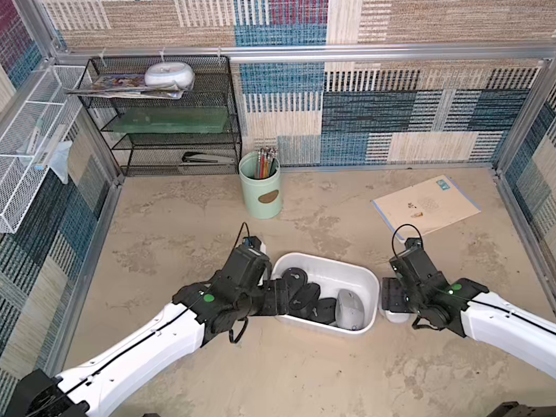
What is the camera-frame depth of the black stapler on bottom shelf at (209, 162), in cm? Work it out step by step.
Edge pixels: (184, 162), (234, 162)
True size ~ 14.2 cm
Size in pixels = 234 - 184 = 50 px
Focal length ~ 400 px
Depth = focal length * true size / size in pixels = 400 * 14.2 / 50 = 113.6 cm
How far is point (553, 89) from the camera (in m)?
1.022
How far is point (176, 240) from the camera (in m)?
1.073
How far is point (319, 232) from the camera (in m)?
1.084
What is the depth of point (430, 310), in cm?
63.4
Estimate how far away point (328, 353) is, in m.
0.882
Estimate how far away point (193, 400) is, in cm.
82.3
